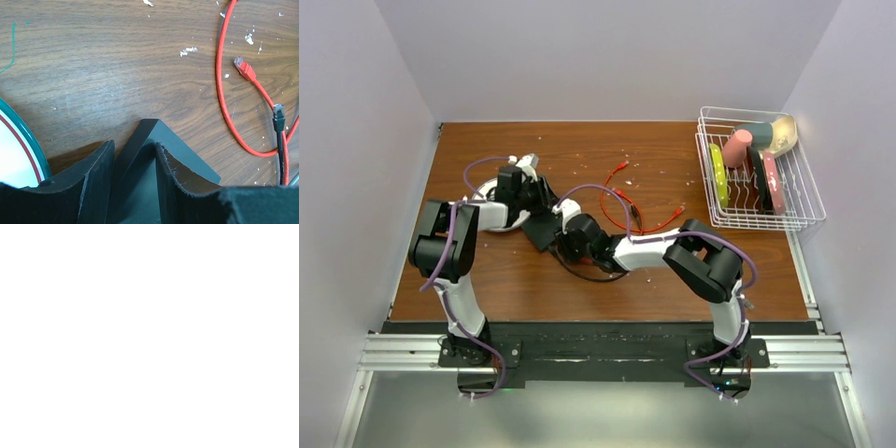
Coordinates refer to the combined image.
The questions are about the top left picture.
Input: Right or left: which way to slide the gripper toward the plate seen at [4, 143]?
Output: Going by the photo, left.
